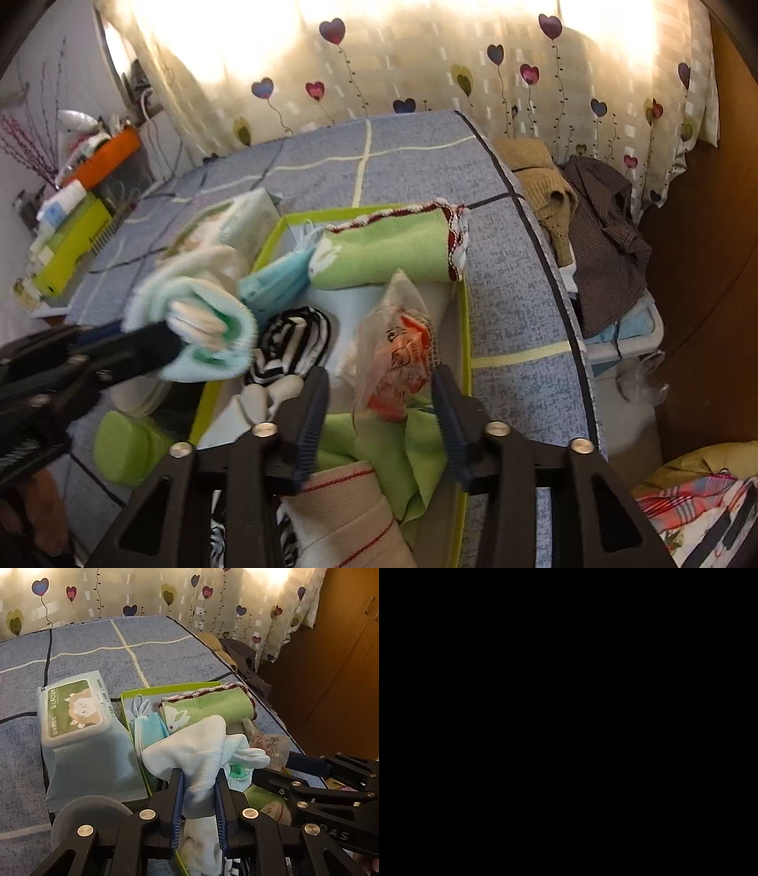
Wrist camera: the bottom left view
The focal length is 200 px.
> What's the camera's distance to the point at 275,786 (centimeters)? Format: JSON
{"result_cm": 14.6}
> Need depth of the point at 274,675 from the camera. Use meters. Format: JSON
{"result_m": 1.004}
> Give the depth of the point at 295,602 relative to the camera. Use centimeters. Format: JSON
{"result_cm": 67.2}
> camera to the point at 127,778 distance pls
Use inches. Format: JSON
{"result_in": 6.5}
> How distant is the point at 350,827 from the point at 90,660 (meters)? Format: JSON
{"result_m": 0.413}
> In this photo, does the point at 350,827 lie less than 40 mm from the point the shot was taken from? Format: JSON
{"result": false}
